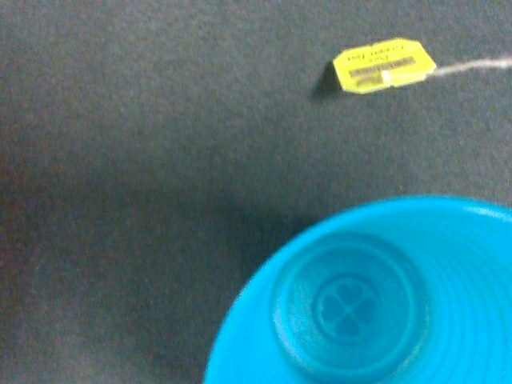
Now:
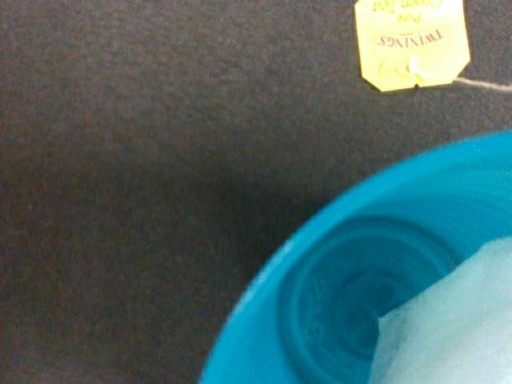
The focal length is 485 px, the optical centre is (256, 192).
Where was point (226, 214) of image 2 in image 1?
[229, 230]
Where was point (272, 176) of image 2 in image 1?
[266, 200]
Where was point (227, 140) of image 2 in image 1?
[231, 171]
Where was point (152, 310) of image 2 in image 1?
[170, 306]
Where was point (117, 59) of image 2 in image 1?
[144, 108]
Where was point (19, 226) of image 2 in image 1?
[65, 239]
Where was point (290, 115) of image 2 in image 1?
[280, 152]
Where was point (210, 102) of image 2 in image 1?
[217, 141]
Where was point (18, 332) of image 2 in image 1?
[63, 324]
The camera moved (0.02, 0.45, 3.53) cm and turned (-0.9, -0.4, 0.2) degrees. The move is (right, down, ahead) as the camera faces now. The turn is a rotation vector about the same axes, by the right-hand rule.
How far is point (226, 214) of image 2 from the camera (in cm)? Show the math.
Match in image 1: (229, 230)
Lens distortion: small
With the camera's turn undone = (229, 230) rotated by (0.9, 0.4, -0.2) degrees = (233, 222)
Shift in y = 222 - 214 = 8 px, too small to triangulate
Depth by eye ~ 13.3 cm
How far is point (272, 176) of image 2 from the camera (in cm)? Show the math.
Match in image 1: (266, 200)
Lens distortion: small
With the camera's turn undone = (266, 200) rotated by (0.9, 0.4, -0.2) degrees = (269, 192)
Shift in y = 192 - 176 = 16 px
Pixels from centre = 192 - 192 = 0 px
Depth = (focal length * move down - pixels from centre * move ahead) / shift = (485 * 0.45 - 0 * 3.53) / 16 = (218.25 - 0) / 16 = 218.25 / 16 = 13.6 cm
